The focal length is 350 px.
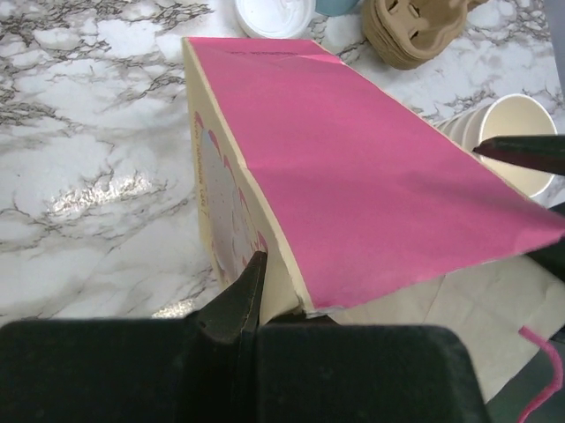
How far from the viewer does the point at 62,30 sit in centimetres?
35.0

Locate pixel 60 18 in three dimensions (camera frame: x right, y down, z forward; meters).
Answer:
(-0.229, -0.201, 0.349)

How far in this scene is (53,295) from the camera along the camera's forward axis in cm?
34.7

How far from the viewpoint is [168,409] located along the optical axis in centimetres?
3.2

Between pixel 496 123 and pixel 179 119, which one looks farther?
pixel 179 119

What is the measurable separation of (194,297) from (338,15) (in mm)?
398

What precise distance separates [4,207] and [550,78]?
2.596 feet

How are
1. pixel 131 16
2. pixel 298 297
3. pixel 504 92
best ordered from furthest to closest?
pixel 504 92
pixel 131 16
pixel 298 297

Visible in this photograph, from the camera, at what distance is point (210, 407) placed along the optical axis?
0.049 metres

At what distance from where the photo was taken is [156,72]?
0.379 meters

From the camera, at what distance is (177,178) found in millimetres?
385

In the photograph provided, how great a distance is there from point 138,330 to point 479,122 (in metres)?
0.312

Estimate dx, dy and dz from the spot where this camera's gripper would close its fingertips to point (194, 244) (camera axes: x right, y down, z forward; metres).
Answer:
(-0.096, 0.014, 0.242)

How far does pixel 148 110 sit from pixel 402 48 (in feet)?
0.961

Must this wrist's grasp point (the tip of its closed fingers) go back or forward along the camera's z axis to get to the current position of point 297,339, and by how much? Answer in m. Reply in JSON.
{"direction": "back", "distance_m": 0.117}

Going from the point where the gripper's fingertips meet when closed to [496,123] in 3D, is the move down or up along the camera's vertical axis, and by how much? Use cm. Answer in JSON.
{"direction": "up", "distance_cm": 10.1}

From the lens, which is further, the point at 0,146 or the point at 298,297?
the point at 0,146

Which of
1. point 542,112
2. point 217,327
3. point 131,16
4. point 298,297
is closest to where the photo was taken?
point 217,327

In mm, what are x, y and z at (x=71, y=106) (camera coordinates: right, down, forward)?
(-220, -113, 352)

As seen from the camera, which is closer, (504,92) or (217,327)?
(217,327)

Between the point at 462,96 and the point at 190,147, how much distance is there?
0.407 metres

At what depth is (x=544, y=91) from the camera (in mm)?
570

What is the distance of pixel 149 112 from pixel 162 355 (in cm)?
39.1

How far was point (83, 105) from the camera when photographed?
0.356 meters

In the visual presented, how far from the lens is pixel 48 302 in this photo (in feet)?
1.133

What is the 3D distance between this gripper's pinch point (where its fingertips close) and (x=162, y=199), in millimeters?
267

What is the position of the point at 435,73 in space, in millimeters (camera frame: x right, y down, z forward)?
(220, -207, 499)
